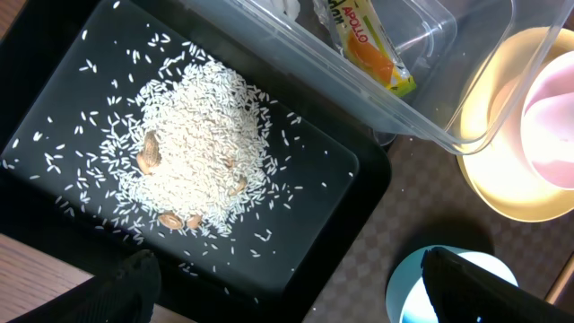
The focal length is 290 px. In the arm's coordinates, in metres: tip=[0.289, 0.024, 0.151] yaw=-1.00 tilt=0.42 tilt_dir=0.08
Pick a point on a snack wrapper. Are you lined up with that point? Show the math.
Snack wrapper: pixel (365, 44)
Where the gripper would land: (249, 186)
Offset right in the image ≈ 0.094 m
Offset up in the image ≈ 0.119 m
Image right, in the arm's axes = (cos(yaw), sin(yaw)) = (cos(-1.00), sin(-1.00)) = (0.540, -0.841)
Image up, in the arm's axes = (-sin(yaw), cos(yaw)) = (0.841, 0.540)
Move = offset right × image right + offset up × image up = 0.094 × (0.540, -0.841) + 0.119 × (0.841, 0.540) = (0.151, -0.015) m
Target = tip + move = (0.289, 0.024) + (0.151, -0.015) = (0.440, 0.009) m
Length of the move = √(0.151² + (-0.015)²) = 0.152 m
Lined up (within 0.02 m)? 0.152 ≥ 0.02, so no
